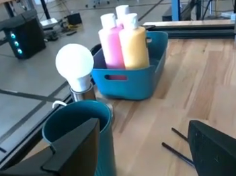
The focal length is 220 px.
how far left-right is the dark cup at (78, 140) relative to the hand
left: 1.1 inches

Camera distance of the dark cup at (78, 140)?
roughly 3.1 inches

